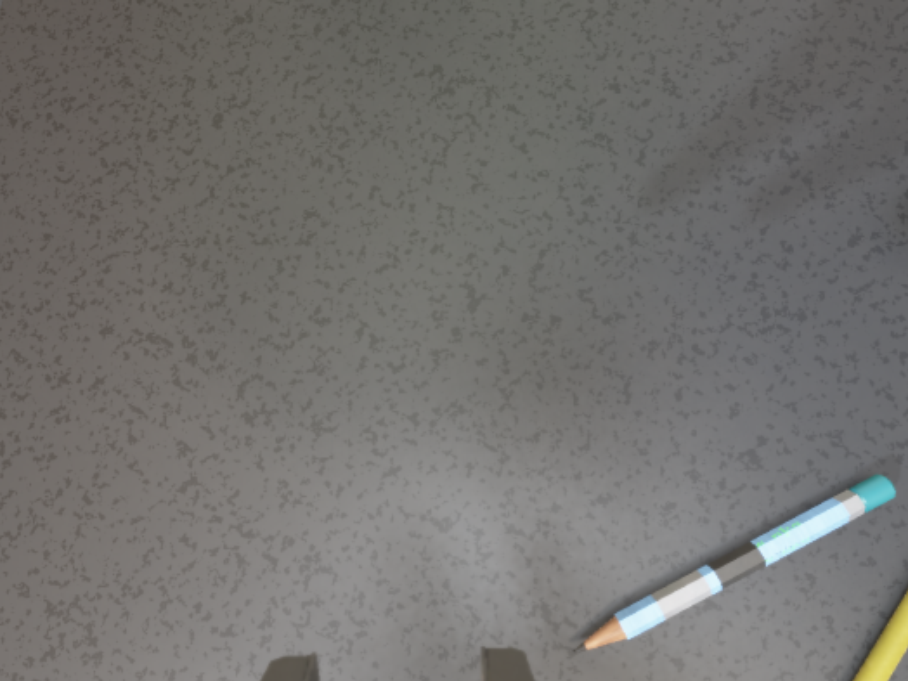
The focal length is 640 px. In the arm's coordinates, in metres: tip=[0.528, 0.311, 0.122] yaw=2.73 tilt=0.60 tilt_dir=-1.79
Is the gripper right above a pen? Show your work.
Pen: pixel (905, 624)
Spot straight below the gripper: (470, 607)
Error right in the picture ≈ 0.146 m
Error up in the picture ≈ -0.008 m
Picture right, in the arm's axes = (cos(yaw), sin(yaw)) = (cos(2.73), sin(2.73)) = (-0.916, 0.400)
Picture up, in the arm's axes = (-sin(yaw), cos(yaw)) = (-0.400, -0.916)
Move = error right × picture right + error up × picture up = 0.146 × (-0.916, 0.400) + (-0.008) × (-0.400, -0.916) = (-0.131, 0.066) m
Goal = tip + move = (0.528, 0.311) + (-0.131, 0.066) = (0.397, 0.377) m
Distance to move = √((-0.131)² + 0.066²) = 0.147 m
Lined up (within 0.02 m)? 0.147 ≥ 0.02, so no
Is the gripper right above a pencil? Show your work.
Pencil: pixel (744, 562)
Spot straight below the gripper: (470, 607)
Error right in the picture ≈ 0.097 m
Error up in the picture ≈ 0.014 m
Picture right, in the arm's axes = (cos(yaw), sin(yaw)) = (cos(2.73), sin(2.73)) = (-0.916, 0.400)
Picture up, in the arm's axes = (-sin(yaw), cos(yaw)) = (-0.400, -0.916)
Move = error right × picture right + error up × picture up = 0.097 × (-0.916, 0.400) + 0.014 × (-0.400, -0.916) = (-0.094, 0.026) m
Goal = tip + move = (0.528, 0.311) + (-0.094, 0.026) = (0.434, 0.337) m
Distance to move = √((-0.094)² + 0.026²) = 0.098 m
Lined up (within 0.02 m)? 0.098 ≥ 0.02, so no
